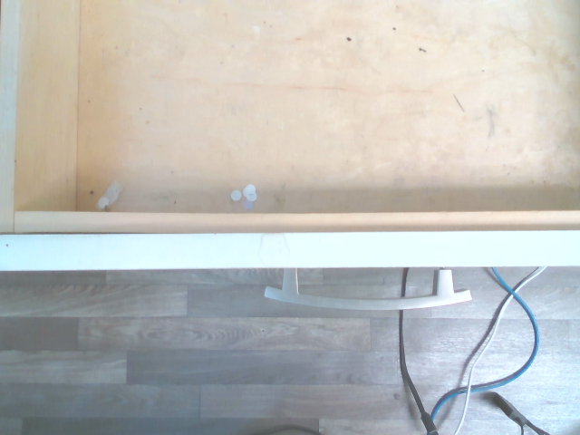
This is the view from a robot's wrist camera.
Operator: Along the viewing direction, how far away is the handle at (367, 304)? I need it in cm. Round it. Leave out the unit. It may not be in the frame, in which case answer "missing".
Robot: 37
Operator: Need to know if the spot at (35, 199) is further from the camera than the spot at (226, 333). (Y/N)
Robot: N
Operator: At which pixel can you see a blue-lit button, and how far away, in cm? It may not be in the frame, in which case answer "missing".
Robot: missing
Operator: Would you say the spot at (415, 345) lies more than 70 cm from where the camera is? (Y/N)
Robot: Y
